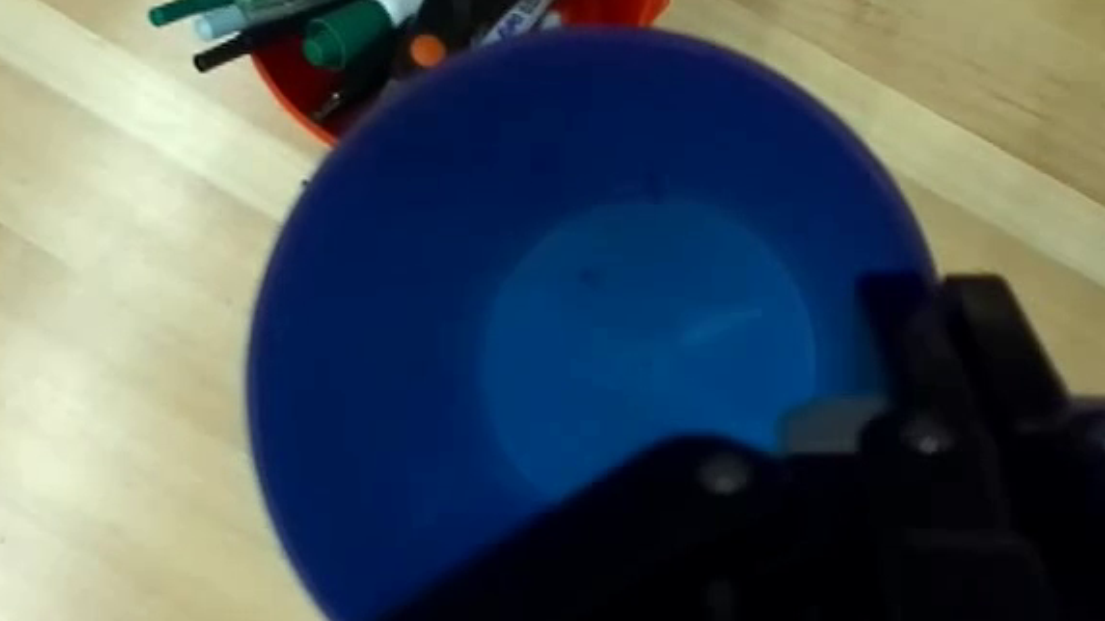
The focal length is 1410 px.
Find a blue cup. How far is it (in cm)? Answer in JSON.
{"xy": [456, 278], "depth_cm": 19.1}
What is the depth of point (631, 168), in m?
0.19
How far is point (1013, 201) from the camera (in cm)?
52.6
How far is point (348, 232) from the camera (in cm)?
17.5
